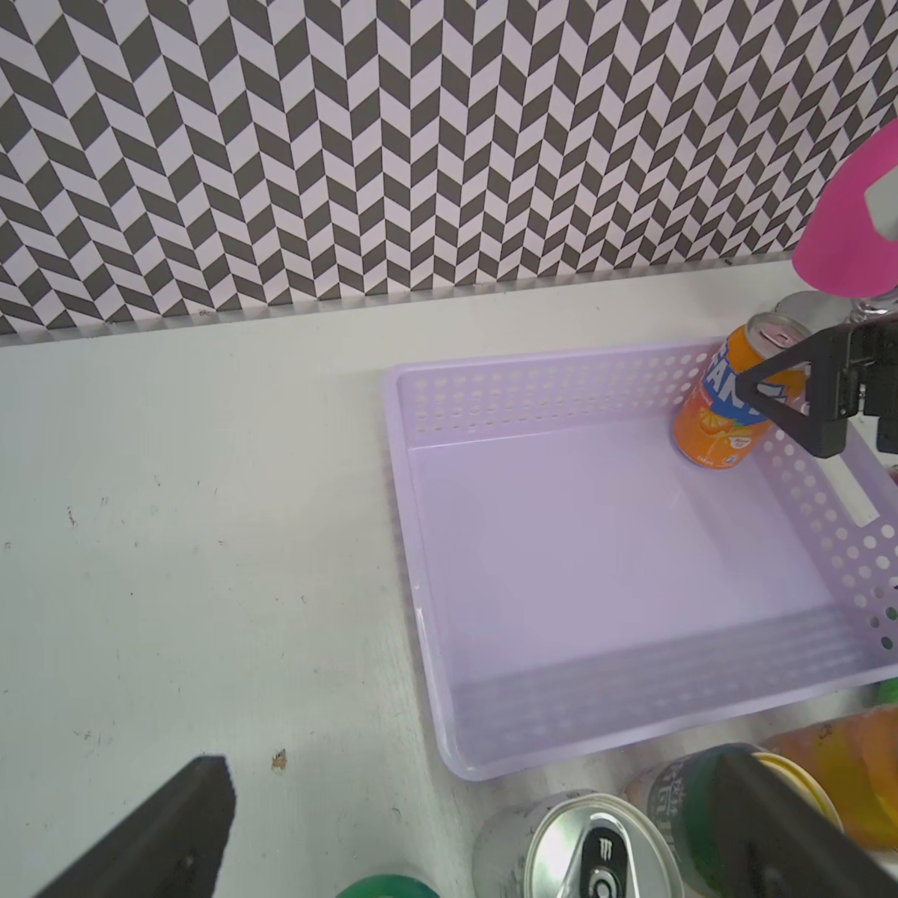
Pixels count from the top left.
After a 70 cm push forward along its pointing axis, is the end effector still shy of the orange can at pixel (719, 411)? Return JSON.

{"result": false}

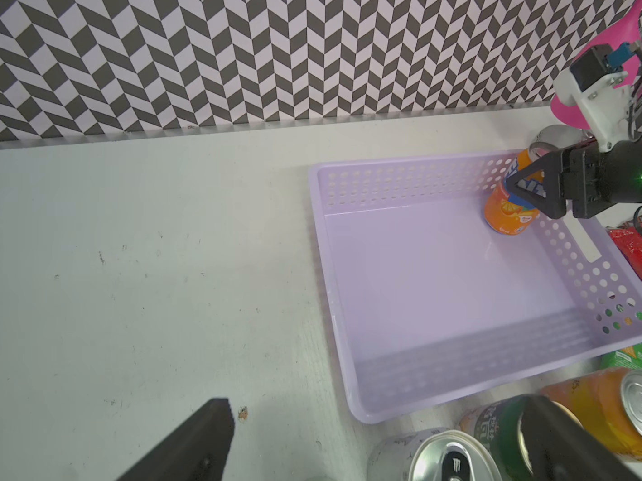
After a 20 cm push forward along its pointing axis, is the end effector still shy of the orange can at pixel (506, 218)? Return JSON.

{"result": true}

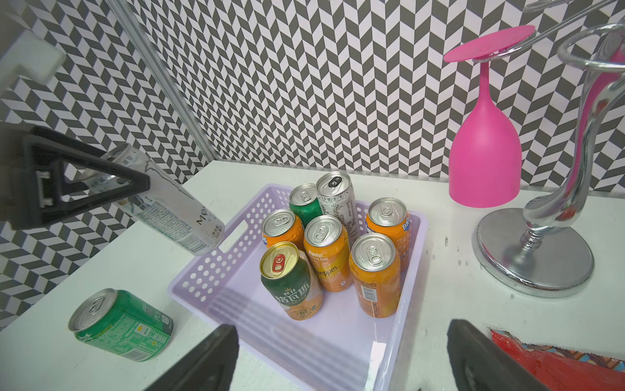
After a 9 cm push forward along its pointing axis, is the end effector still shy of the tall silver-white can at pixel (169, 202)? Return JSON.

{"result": true}

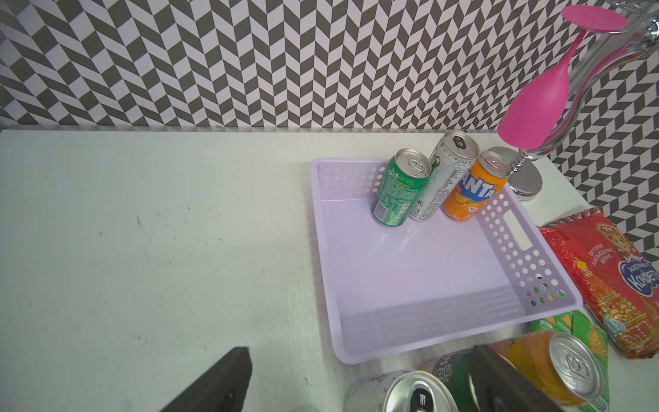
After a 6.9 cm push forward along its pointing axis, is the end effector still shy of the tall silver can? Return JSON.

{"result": false}

